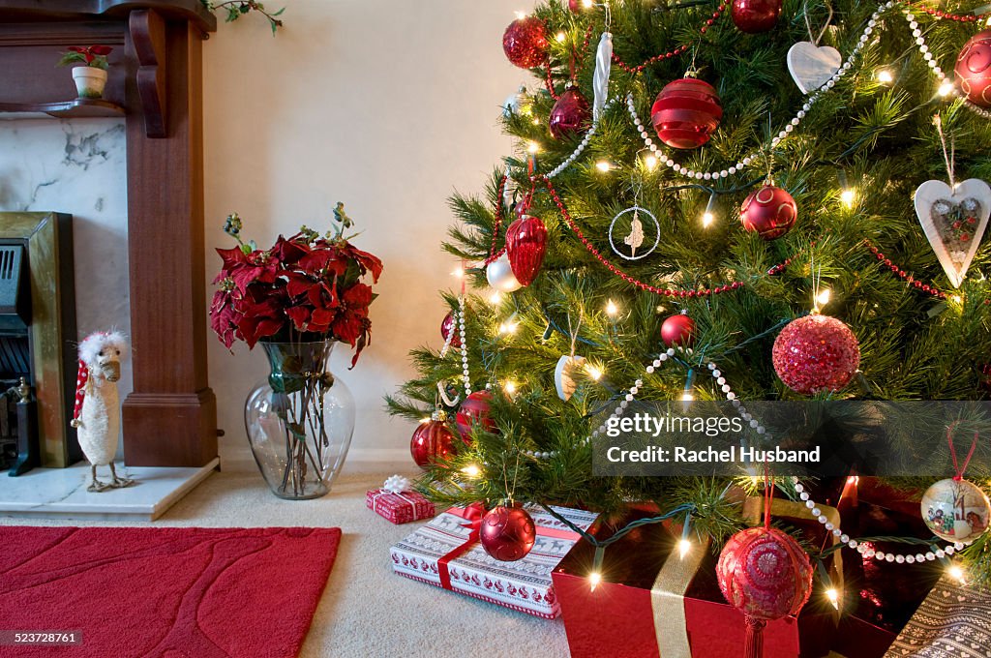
Looking at the picture, what's the actual width of the clear glass vase at (300, 420)? Reply in plain English.
Something like 0.22 metres.
What's the camera's distance to the red and white patterned gift wrap at (487, 573)? Reply in plain English.
1.30 metres, roughly.
How far away does the white bird figurine at (100, 404) sit from the point where this was shot? Reply in plain English.
Its depth is about 1.65 metres.
